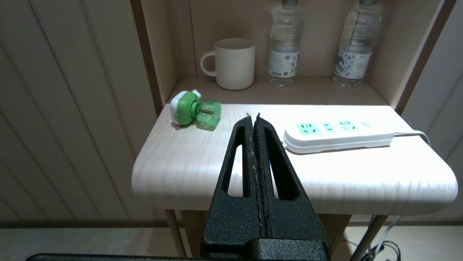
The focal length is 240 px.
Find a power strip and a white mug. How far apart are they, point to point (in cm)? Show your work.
Power strip: pixel (311, 137), depth ≈ 35.6 cm
White mug: pixel (233, 51), depth ≈ 48.9 cm
Offset across the image ≈ 21.0 cm
Depth offset = 48.9 - 35.6 = 13.3 cm
Total distance = √(offset across the image² + depth offset²) = √(21.0² + 13.3²) = 24.9 cm
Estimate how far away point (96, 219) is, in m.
1.126
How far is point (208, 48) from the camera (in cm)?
57.1
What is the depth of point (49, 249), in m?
1.073
